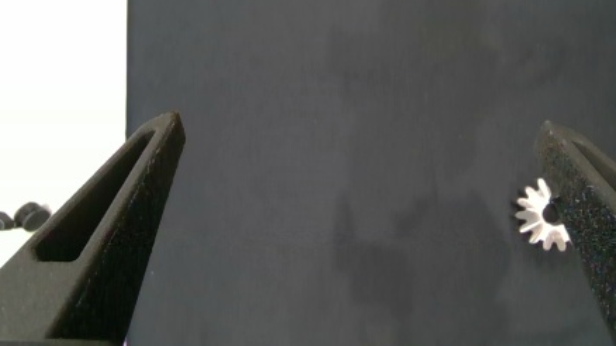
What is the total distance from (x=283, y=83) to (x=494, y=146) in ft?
0.605

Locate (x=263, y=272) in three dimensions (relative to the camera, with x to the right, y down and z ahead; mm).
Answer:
(-38, 85, 400)

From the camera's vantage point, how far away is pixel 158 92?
0.435 m

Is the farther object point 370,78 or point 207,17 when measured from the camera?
point 207,17

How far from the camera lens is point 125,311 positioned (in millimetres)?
90

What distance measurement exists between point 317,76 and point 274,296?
192 mm

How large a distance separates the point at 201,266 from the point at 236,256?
3.5 cm

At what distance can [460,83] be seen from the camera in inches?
14.21

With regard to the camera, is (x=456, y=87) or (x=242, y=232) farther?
(x=242, y=232)

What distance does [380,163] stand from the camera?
37.6cm

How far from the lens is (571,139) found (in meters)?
0.112

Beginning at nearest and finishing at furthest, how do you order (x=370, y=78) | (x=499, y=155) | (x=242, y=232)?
(x=499, y=155), (x=370, y=78), (x=242, y=232)

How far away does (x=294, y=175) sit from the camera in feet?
1.299

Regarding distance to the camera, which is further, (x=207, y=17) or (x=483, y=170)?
(x=207, y=17)

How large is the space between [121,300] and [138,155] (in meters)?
0.033

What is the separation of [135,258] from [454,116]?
0.315 metres

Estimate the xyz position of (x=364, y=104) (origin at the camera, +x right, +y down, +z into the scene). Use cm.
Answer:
(4.8, -5.8, 38.2)

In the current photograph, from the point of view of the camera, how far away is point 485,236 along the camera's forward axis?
352 mm

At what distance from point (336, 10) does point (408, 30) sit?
65 millimetres

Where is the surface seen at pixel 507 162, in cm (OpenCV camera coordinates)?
(15.5, -0.8, 34.9)

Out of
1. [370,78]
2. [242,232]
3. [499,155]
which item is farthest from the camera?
[242,232]

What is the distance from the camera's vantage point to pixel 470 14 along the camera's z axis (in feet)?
1.181

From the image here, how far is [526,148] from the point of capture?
1.135 ft
